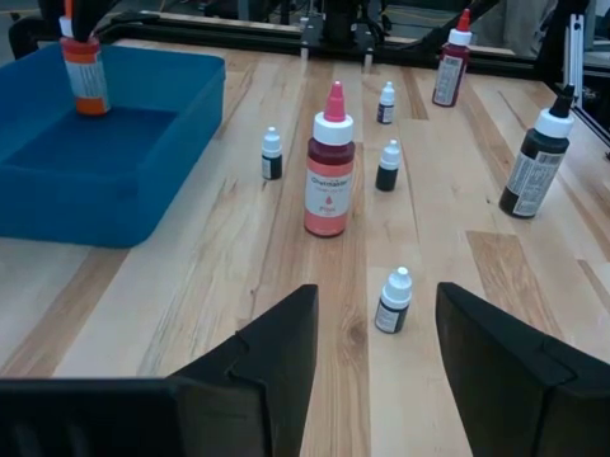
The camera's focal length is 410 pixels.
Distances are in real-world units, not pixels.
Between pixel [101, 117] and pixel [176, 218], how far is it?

Approximately 21.3cm.

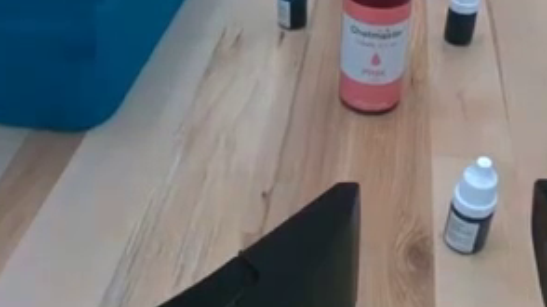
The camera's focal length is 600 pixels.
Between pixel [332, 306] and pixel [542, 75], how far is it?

Approximately 32.1cm.

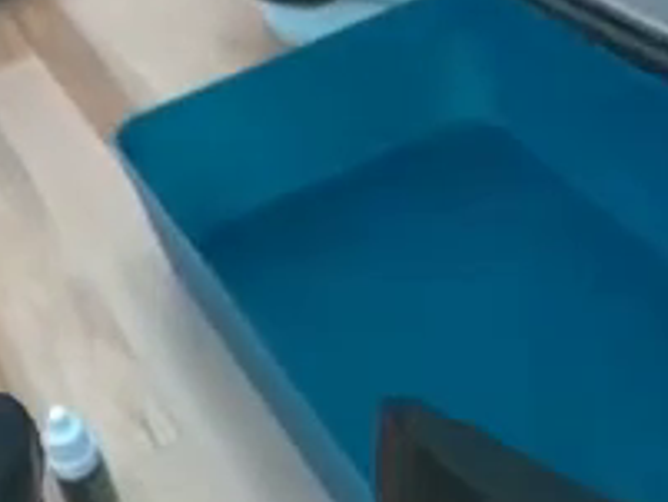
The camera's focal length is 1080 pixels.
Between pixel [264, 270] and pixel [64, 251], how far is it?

Approximately 10.1cm.

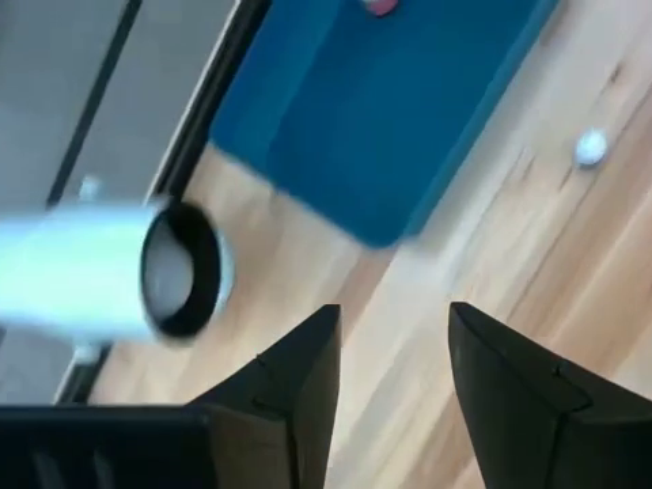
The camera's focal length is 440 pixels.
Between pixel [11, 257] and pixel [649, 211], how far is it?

Approximately 44.0cm.

